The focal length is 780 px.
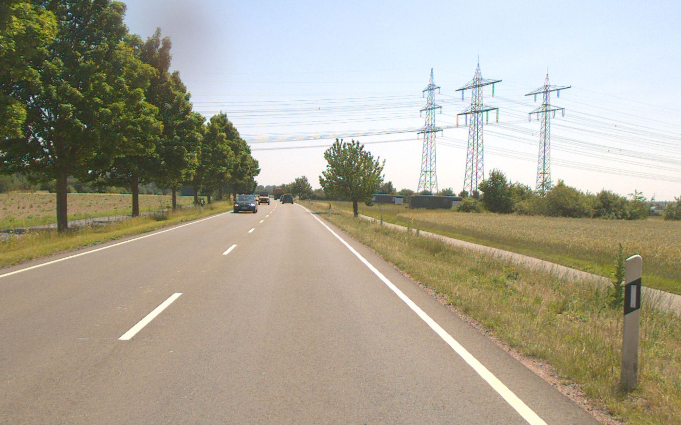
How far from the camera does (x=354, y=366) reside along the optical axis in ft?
23.6

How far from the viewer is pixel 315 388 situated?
6388 mm

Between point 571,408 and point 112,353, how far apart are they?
4.32 meters

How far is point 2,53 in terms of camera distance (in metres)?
15.9

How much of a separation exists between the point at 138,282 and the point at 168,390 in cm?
787

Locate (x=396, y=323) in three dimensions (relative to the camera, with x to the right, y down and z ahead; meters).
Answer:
(0.67, 1.28, 9.49)

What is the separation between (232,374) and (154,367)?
761mm

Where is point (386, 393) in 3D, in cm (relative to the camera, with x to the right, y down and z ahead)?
(36, 137, 627)

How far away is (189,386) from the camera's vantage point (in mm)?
6366

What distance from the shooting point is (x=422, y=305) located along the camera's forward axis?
1126 cm

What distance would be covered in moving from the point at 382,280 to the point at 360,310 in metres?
3.73

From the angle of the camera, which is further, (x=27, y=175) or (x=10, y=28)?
(x=27, y=175)

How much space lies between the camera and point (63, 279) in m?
13.9

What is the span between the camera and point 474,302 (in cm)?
1132

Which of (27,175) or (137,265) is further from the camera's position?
(27,175)

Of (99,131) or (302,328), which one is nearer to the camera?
(302,328)

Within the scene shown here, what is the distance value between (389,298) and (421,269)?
14.8 feet

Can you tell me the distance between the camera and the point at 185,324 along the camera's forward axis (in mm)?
9315

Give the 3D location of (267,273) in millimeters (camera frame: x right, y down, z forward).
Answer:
(-1456, 1148, 15566)

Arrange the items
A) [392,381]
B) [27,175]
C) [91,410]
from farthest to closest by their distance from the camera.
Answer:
1. [27,175]
2. [392,381]
3. [91,410]

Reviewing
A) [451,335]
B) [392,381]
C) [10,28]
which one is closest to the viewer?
[392,381]

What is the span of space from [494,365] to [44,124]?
25.3m

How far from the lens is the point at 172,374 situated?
264 inches
